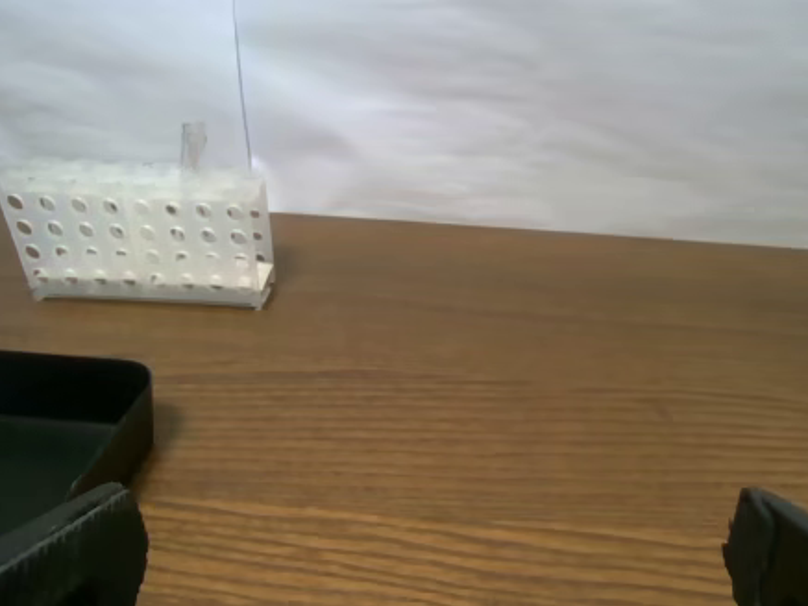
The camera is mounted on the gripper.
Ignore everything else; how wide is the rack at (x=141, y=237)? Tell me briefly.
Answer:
I'd say 4.0 inches.
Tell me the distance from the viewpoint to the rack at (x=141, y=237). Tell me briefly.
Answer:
Around 17.6 inches.
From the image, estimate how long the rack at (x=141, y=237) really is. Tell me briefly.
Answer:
Around 7.6 inches long.
